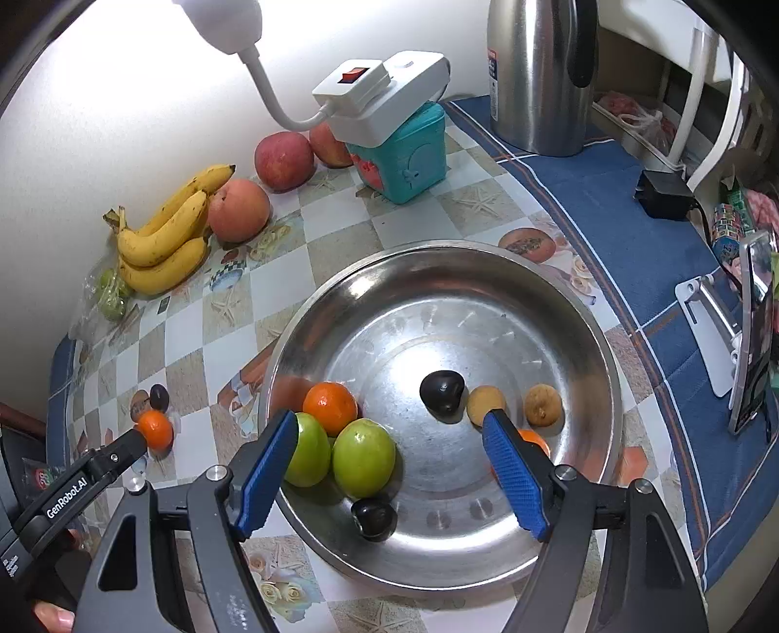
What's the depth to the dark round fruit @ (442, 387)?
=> 7.0 inches from the camera.
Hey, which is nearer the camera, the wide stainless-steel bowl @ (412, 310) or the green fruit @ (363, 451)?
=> That's the green fruit.
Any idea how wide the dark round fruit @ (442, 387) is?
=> I'd estimate 1.1 inches.
